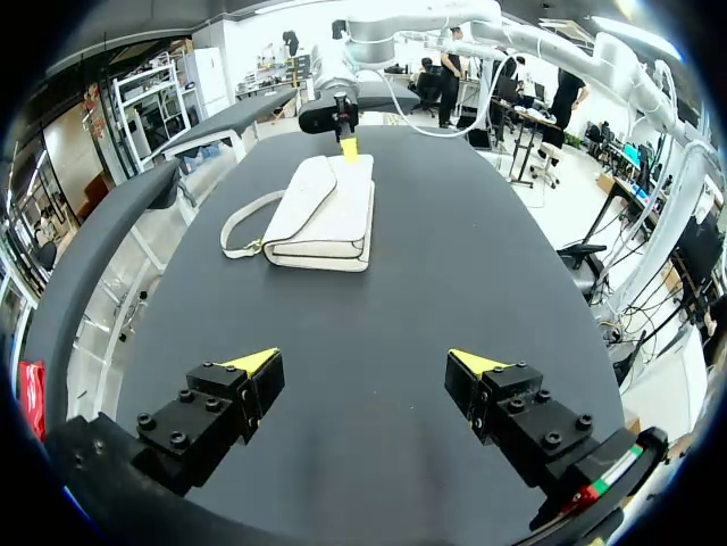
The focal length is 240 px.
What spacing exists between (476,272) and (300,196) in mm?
266

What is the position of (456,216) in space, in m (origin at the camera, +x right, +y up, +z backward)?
(0.158, 0.092, -0.381)

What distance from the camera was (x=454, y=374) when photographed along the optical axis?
0.316 feet

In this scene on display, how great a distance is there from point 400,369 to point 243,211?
0.383m

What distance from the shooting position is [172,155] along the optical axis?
1118 mm

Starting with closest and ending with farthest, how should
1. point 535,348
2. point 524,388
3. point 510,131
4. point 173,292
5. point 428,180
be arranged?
point 524,388, point 535,348, point 173,292, point 428,180, point 510,131

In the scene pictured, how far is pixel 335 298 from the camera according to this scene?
284 millimetres

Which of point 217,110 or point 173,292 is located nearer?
point 173,292

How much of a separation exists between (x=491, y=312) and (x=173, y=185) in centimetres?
124.2

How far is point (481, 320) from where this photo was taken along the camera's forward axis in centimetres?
25.5

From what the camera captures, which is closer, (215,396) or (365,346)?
(215,396)

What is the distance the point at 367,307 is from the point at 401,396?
4.26 inches

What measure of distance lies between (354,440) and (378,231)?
0.922 ft

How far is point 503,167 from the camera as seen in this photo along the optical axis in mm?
1840

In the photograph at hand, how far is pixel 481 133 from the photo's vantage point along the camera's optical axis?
1.660 m

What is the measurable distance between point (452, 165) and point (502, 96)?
2.044m

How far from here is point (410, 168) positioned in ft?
1.636

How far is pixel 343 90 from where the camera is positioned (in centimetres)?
38.2

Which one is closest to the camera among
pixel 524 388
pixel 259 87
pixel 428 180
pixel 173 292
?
pixel 524 388

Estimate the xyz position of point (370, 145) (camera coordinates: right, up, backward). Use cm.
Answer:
(2.1, 34.9, -60.4)

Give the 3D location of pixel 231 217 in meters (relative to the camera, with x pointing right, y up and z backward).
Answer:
(-0.246, 0.099, -0.393)

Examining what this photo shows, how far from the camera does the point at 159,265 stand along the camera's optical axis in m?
1.265
